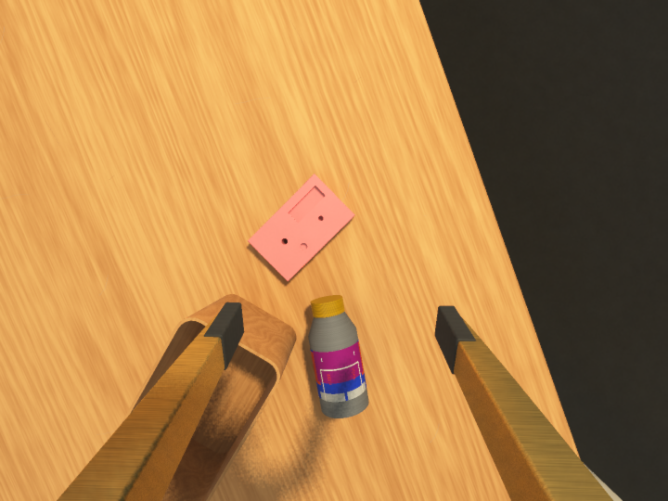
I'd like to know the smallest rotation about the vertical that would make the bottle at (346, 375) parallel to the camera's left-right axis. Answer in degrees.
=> roughly 80°
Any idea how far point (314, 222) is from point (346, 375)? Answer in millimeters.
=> roughly 139 millimeters
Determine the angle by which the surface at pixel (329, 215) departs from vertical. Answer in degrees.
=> roughly 90°
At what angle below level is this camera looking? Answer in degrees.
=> roughly 86°
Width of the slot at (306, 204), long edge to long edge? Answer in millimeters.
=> roughly 13 millimeters
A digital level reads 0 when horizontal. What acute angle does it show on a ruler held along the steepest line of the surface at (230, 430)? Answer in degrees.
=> roughly 0°
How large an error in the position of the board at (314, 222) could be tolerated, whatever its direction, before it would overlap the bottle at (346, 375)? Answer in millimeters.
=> roughly 29 millimeters
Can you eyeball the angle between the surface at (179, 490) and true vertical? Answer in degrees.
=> roughly 0°
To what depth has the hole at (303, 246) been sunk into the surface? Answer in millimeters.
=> roughly 3 millimeters
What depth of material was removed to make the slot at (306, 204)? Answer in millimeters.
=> roughly 4 millimeters
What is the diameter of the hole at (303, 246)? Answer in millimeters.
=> roughly 7 millimeters
